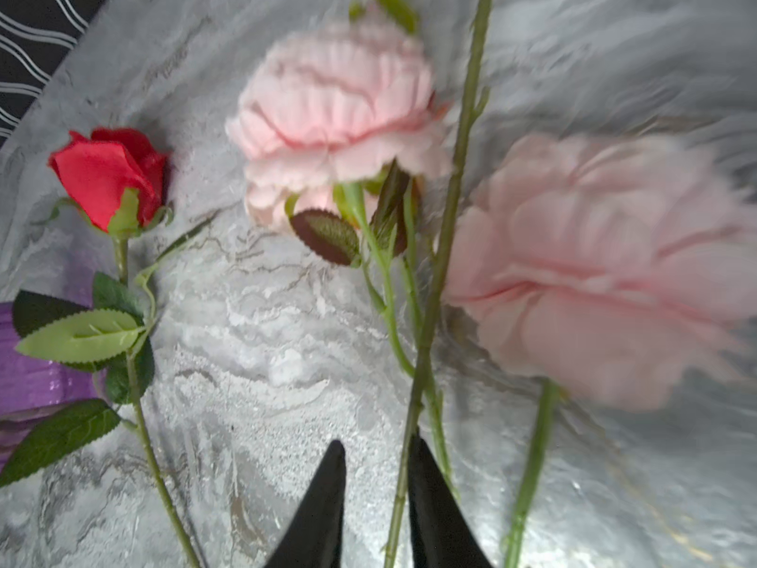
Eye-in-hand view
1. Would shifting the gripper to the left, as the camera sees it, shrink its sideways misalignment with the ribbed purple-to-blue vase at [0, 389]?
Yes
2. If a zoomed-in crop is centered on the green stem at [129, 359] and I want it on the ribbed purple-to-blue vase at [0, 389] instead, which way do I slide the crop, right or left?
Left
